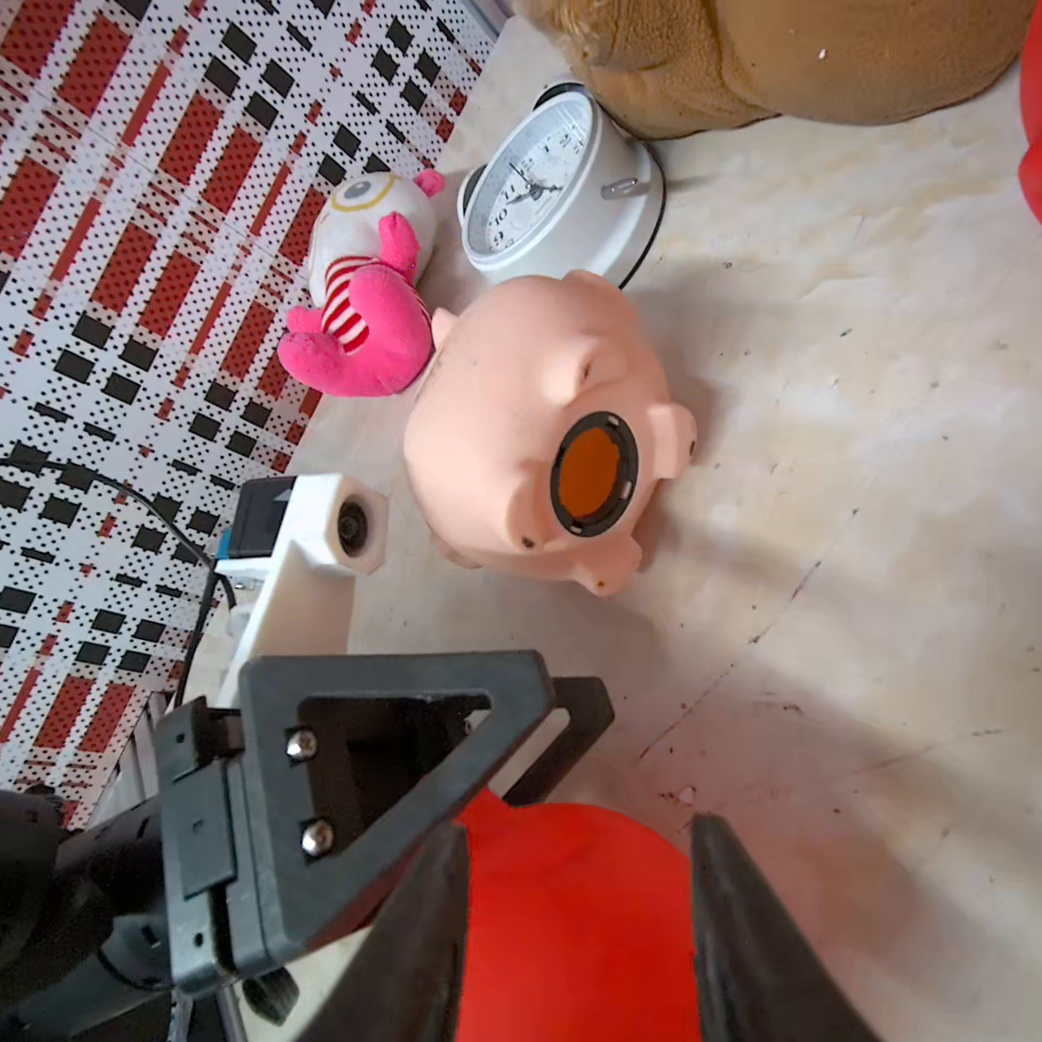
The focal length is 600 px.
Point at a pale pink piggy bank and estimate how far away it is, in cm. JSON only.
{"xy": [544, 435], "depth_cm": 20.9}
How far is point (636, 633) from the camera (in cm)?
25.2
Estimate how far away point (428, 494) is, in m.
0.228
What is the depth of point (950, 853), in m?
0.163
